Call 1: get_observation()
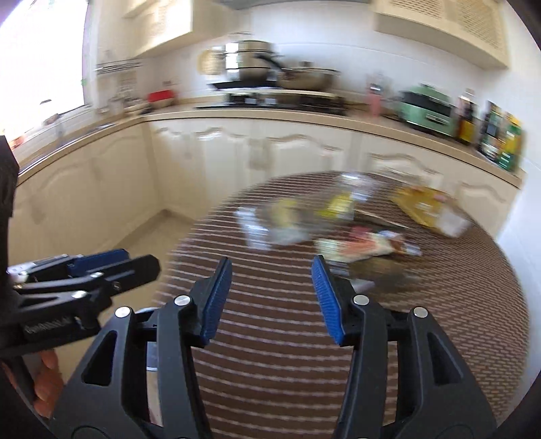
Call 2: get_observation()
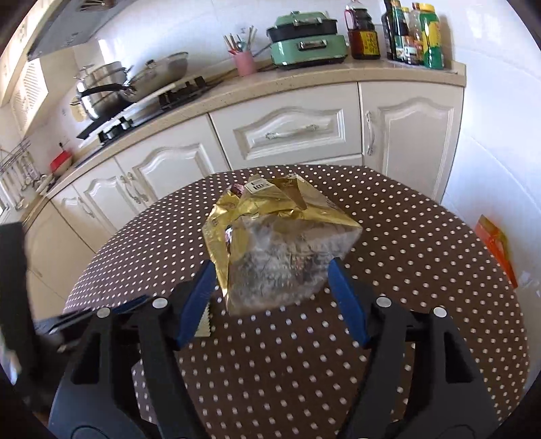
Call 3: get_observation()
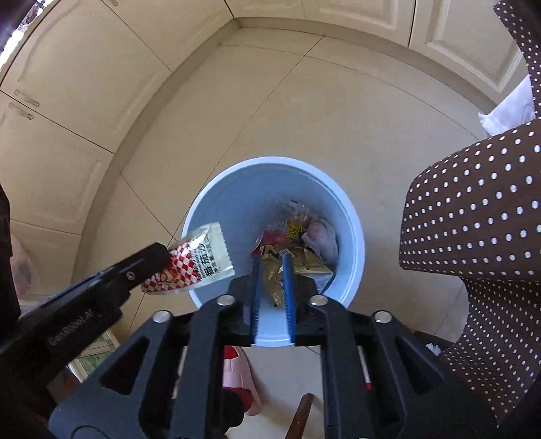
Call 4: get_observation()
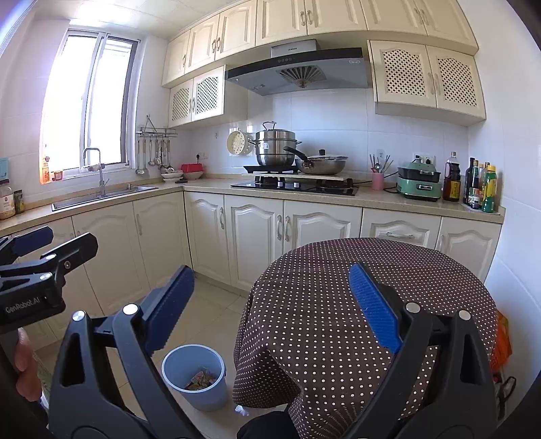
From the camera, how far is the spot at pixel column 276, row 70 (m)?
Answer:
approximately 1.090 meters
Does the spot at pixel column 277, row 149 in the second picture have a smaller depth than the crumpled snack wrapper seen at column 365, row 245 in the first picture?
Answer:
no
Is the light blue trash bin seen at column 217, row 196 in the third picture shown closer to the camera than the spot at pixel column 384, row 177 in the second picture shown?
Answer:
no
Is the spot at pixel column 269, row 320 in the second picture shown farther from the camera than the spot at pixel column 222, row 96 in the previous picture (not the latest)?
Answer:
no
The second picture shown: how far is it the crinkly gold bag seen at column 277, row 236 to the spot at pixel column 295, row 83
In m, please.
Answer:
approximately 0.450 meters
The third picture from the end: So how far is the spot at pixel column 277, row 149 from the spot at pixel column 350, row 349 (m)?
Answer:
approximately 0.531 meters
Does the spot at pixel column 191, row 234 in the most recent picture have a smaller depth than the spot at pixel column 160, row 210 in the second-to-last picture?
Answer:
no
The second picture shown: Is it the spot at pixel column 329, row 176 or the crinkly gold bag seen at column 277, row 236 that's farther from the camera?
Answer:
the spot at pixel column 329, row 176
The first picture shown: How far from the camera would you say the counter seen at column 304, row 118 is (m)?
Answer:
approximately 0.698 meters
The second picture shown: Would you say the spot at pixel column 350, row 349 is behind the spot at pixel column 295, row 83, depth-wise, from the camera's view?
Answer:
no
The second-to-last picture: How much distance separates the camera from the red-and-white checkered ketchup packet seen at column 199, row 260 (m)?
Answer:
approximately 0.131 meters
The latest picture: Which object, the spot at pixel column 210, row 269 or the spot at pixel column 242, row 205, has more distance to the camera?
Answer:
the spot at pixel column 210, row 269
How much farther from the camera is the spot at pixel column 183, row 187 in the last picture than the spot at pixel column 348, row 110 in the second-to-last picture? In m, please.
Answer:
0.896 meters
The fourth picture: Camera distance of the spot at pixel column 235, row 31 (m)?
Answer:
approximately 1.135 meters
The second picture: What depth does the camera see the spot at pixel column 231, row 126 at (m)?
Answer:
approximately 0.523 meters
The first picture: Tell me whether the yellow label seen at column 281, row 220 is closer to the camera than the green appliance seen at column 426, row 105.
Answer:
yes
